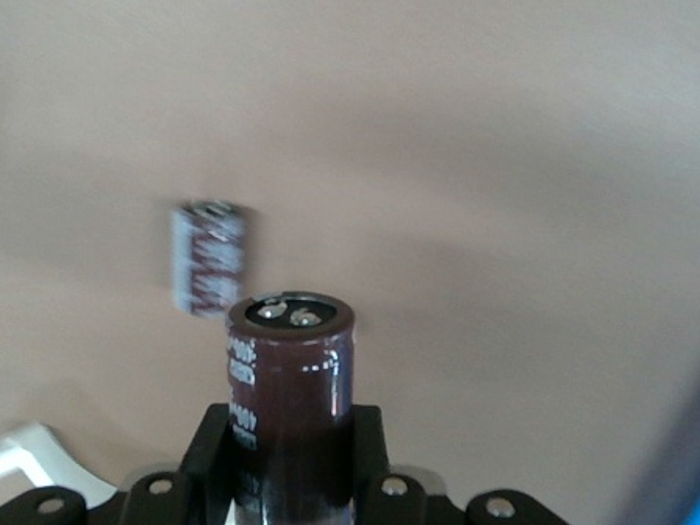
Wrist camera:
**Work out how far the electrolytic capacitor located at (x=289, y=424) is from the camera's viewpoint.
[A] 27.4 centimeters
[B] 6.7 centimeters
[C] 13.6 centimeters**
C

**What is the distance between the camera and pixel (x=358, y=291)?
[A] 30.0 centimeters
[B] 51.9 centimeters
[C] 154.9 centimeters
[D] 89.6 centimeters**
A

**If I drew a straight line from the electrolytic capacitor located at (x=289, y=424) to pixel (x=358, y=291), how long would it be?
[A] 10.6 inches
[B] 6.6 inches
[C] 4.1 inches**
B

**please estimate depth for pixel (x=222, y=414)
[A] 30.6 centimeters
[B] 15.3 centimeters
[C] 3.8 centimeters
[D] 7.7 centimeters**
B

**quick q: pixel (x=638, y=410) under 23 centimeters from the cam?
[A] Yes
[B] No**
B

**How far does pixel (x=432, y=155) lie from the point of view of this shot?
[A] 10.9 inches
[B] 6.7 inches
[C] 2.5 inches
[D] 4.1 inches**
A

